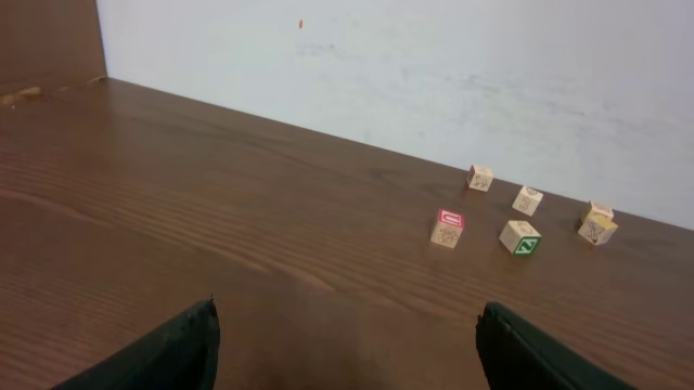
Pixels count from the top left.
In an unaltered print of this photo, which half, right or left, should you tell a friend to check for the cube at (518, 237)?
right

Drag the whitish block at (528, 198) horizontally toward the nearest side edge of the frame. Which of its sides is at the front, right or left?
right

